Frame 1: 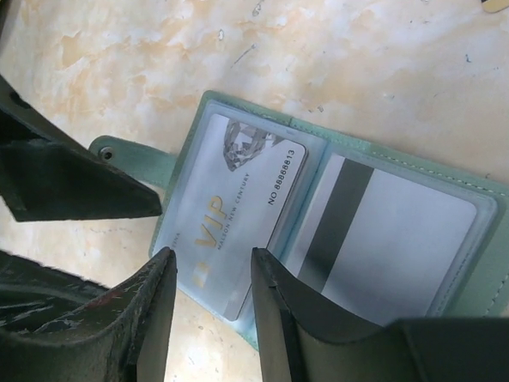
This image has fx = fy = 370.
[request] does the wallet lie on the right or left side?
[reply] Right
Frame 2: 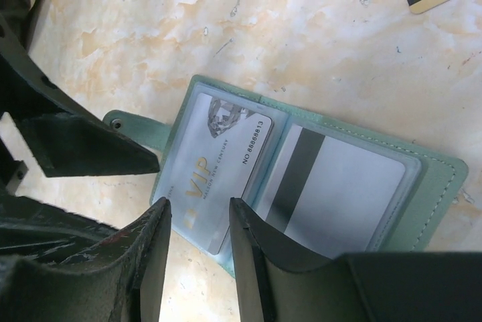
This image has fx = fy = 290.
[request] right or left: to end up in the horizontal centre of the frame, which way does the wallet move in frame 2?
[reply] Left
